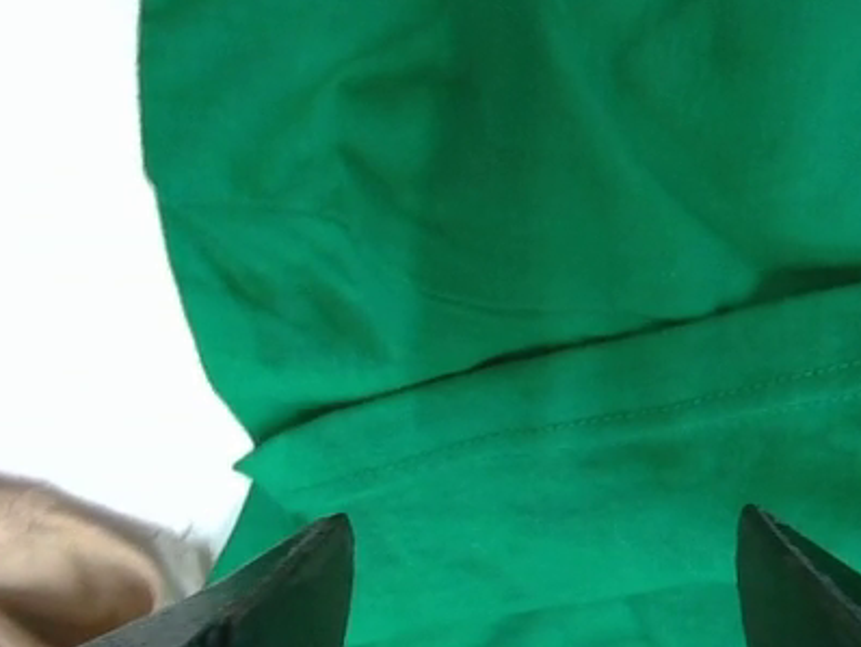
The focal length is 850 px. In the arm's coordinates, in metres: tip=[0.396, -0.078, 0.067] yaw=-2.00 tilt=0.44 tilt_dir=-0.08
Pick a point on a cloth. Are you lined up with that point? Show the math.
Cloth: at (574, 254)
Going straight down, the gripper lands at: (580, 408)
Gap right in the image: about -0.002 m
Gap up in the image: about 0.038 m
Image right, in the arm's axes = (cos(yaw), sin(yaw)) = (cos(-2.00), sin(-2.00)) = (-0.416, -0.909)
Image up, in the arm's axes = (-sin(yaw), cos(yaw)) = (0.909, -0.416)
Move = gap right * image right + gap up * image up = -0.002 * (-0.416, -0.909) + 0.038 * (0.909, -0.416) = (0.035, -0.014) m
New position = tip + move = (0.396, -0.078) + (0.035, -0.014) = (0.431, -0.092) m
Distance to move = sqrt(0.035^2 + (-0.014)^2) = 0.038 m
Lined up (within 0.02 m)? 0.038 >= 0.02, so no
